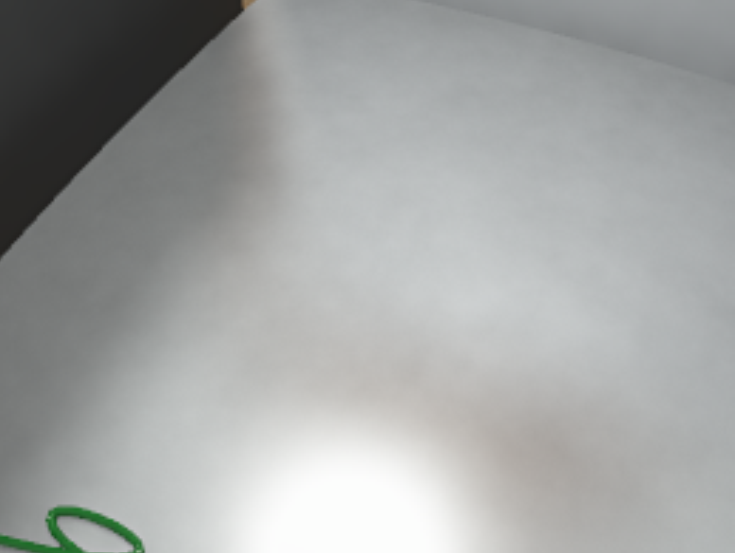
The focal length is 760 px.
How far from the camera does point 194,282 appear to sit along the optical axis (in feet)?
1.608

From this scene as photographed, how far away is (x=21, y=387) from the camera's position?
437 millimetres

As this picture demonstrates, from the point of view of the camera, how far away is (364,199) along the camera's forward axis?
0.537 metres

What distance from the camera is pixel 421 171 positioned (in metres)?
0.556

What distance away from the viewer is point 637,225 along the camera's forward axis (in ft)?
1.705

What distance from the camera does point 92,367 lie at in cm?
44.7
